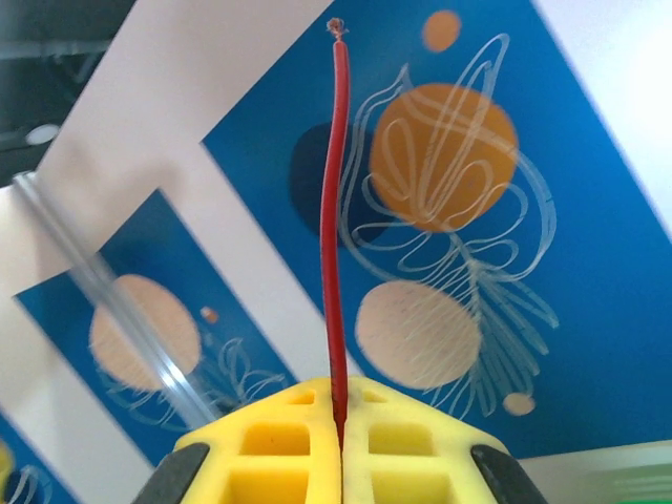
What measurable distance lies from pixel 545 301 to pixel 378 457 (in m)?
0.466

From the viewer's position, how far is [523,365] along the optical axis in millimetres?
509

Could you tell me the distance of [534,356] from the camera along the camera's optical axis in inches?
19.56

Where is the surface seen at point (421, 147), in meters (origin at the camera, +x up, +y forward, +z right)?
(0.116, 0.456, 0.097)

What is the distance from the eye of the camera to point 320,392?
0.274 feet

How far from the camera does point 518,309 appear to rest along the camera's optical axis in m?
0.483

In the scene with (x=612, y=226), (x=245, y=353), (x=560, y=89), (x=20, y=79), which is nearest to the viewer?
(x=560, y=89)

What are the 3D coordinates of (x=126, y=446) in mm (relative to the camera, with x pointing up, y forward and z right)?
(-345, 725, -368)

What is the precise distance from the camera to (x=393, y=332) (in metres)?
0.572

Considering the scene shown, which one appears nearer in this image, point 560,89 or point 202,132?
point 560,89

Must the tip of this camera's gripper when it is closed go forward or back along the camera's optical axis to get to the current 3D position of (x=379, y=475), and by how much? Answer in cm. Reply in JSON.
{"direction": "back", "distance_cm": 3.5}

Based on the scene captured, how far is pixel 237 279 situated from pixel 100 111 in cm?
34.0

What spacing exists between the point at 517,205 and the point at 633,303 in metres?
0.158

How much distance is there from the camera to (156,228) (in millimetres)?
693

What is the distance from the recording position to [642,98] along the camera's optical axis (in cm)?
35.7

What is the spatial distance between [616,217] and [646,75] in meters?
0.129

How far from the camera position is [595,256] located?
42.4 centimetres

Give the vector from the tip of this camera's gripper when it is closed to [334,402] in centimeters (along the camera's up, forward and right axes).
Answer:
(0.5, -1.5, -0.1)

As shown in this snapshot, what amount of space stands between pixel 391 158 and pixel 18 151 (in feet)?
13.535

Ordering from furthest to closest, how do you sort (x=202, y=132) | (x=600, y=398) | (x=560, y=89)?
(x=202, y=132) → (x=600, y=398) → (x=560, y=89)

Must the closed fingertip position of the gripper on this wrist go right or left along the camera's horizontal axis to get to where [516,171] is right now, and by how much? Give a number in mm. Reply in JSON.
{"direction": "right", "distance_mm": 187}

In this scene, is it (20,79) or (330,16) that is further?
(20,79)

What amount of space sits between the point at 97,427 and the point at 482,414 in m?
0.634

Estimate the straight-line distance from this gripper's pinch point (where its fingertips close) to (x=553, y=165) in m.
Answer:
0.400

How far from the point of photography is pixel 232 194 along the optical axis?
1.956 feet

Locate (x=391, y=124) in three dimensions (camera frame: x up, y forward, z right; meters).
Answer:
(0.142, 0.460, 0.064)

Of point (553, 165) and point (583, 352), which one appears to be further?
point (583, 352)
